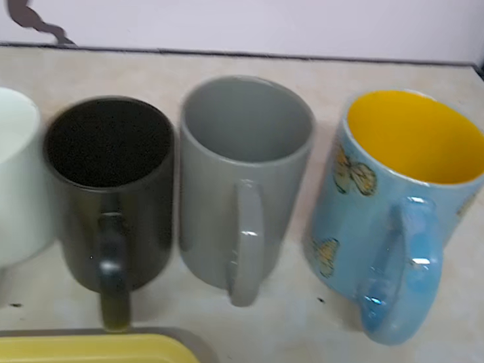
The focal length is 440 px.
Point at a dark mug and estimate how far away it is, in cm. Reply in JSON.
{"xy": [110, 139], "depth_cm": 30.0}
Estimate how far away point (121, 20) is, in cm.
54.2
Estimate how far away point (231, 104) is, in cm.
28.8
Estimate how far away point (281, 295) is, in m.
0.303
